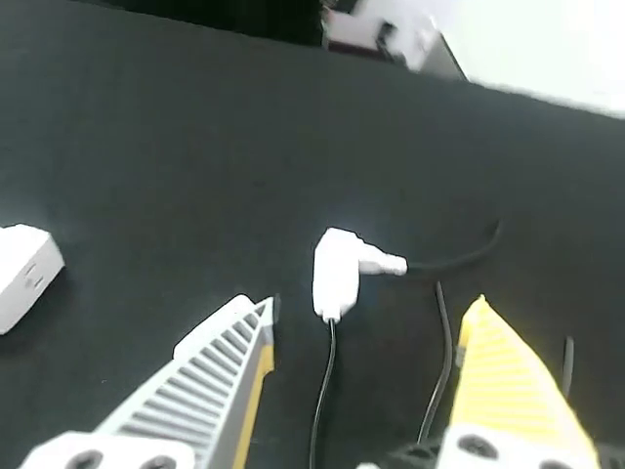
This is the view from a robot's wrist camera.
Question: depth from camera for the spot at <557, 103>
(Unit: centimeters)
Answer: 50.6 cm

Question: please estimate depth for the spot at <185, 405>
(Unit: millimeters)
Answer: 86 mm

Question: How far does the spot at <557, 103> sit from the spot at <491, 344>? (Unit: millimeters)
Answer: 503 mm

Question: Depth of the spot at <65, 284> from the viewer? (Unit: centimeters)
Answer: 24.7 cm

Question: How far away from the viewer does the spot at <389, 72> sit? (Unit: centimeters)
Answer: 45.2 cm

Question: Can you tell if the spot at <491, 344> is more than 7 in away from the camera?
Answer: no

